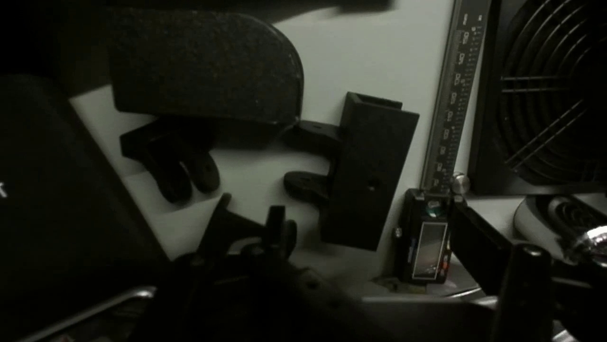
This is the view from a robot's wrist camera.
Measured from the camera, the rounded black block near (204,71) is 14.6 cm away.
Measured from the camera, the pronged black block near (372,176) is 18.0 cm away.
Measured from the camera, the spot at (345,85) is 19.2 cm away.
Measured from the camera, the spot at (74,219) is 19.5 cm away.
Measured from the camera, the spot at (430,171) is 20.4 cm away.
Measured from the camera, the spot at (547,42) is 17.5 cm away.
